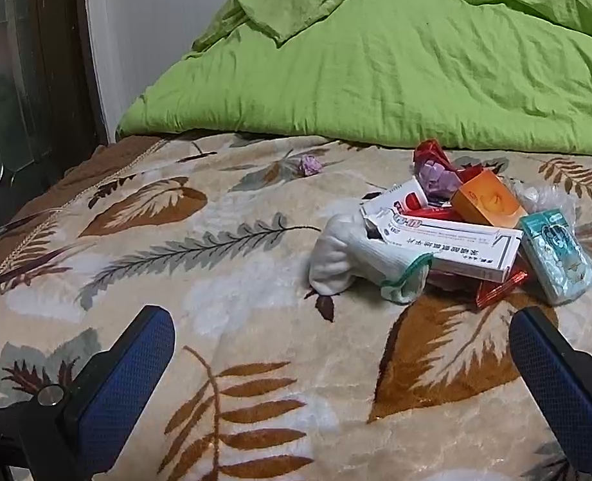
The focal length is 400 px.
[request] What's the length of the vector from pixel x=475, y=22 to the green duvet at x=423, y=62? Use cm.
[reply] 17.7 cm
[request] For this image, is the long white box at x=455, y=252 less than 20 cm away from the camera? (Y/N)
[reply] N
[request] distance camera pixel x=105, y=139
Use cm.
[reply] 112.5 cm
[request] How much distance lies between pixel x=528, y=471 and the orange box at x=487, y=200, point to point? Use cm.
[reply] 22.6 cm
[request] What depth does the camera see the orange box at x=487, y=200 at? Use cm.
[reply] 31.1 cm
